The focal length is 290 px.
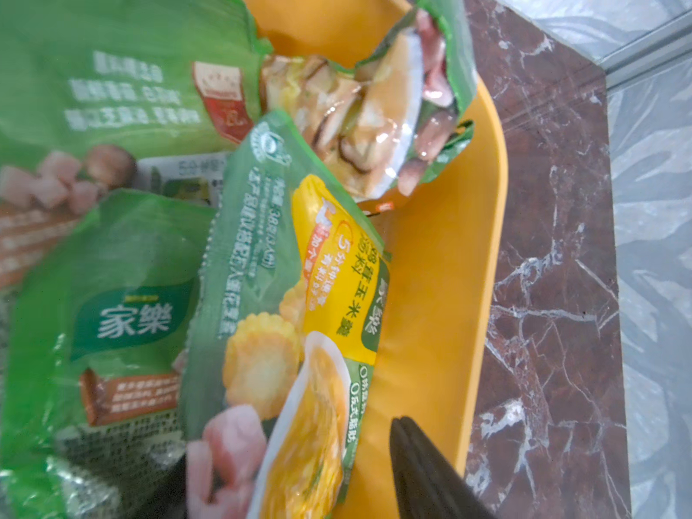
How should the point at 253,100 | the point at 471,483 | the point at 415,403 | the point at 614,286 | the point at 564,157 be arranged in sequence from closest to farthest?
the point at 253,100
the point at 415,403
the point at 471,483
the point at 564,157
the point at 614,286

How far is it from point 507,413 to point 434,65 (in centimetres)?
24.5

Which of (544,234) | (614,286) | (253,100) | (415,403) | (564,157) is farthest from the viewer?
(614,286)

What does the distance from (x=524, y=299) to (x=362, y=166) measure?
0.221 meters

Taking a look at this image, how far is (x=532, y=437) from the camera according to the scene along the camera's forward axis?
0.258 m

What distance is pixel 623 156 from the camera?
1.355 ft

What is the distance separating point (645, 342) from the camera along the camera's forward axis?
1.262ft

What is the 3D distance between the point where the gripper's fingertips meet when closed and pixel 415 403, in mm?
66

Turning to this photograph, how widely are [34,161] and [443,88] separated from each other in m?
0.119

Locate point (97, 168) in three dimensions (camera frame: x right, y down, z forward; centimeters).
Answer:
(-6.6, -2.2, 6.9)

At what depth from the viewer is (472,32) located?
259 mm

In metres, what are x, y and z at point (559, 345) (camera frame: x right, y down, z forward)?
(0.188, 0.072, 0.286)

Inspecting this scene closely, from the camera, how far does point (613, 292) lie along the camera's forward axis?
1.128 feet

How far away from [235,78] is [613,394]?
424 millimetres

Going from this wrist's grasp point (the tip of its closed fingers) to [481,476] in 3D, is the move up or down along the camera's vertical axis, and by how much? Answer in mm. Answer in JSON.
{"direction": "down", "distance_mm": 96}

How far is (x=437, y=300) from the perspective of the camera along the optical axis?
0.150 metres

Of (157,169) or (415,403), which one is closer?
(157,169)

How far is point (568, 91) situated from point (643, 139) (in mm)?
151

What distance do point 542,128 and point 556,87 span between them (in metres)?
0.052

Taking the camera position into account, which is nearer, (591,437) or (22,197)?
(22,197)

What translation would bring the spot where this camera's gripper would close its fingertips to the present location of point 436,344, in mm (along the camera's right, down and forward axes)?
(53, -14, 50)

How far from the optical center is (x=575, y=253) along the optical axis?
0.311 meters

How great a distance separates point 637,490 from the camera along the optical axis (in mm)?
381

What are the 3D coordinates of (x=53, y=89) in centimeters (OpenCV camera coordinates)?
(-7.0, -3.8, 6.2)

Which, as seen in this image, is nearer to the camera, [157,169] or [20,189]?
[20,189]

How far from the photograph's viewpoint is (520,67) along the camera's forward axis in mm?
289

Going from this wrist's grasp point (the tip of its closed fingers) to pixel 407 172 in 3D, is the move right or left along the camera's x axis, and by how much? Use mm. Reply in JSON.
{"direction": "right", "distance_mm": 34}
